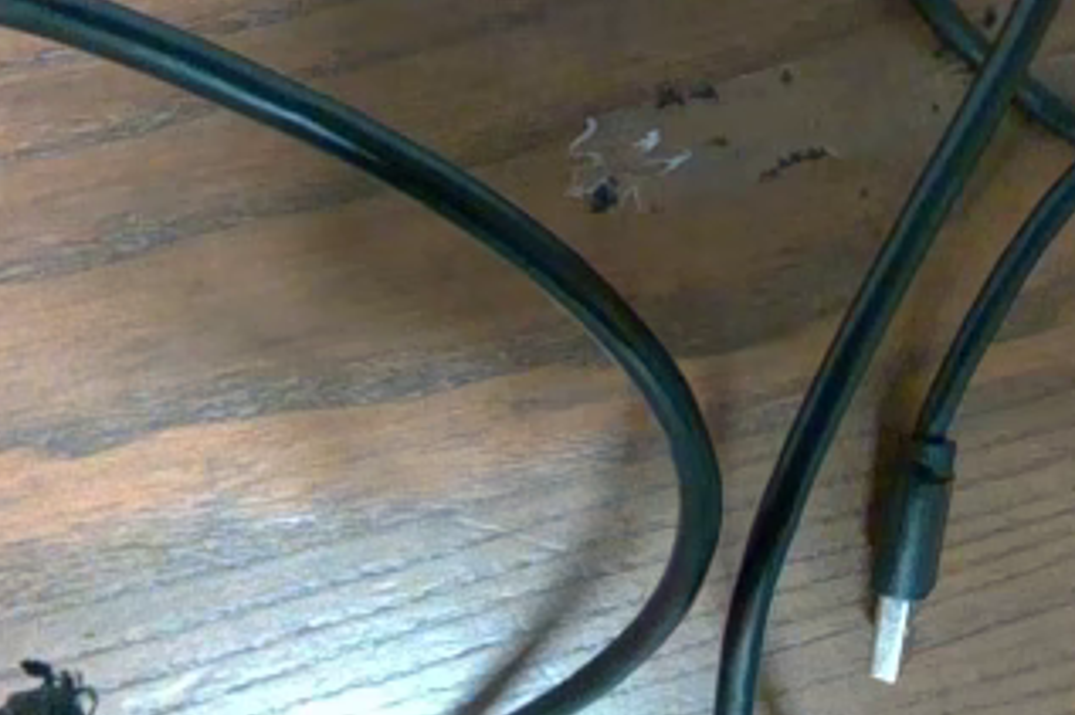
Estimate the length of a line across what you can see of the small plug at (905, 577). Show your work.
True span: about 3.8 cm
Opposite edges: (887, 682), (931, 439)
Span in the image = sqrt((931 - 887)^2 + (682 - 439)^2) = 247 px
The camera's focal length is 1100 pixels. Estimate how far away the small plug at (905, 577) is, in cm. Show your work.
Distance = focal length * true span / span in the image = 1100 * 3.8 / 247 = 16.9 cm
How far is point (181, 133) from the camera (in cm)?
15.8
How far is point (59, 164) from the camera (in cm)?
15.8
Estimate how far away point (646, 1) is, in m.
0.16
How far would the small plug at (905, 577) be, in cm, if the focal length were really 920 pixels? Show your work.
Distance = focal length * true span / span in the image = 920 * 3.8 / 247 = 14.2 cm
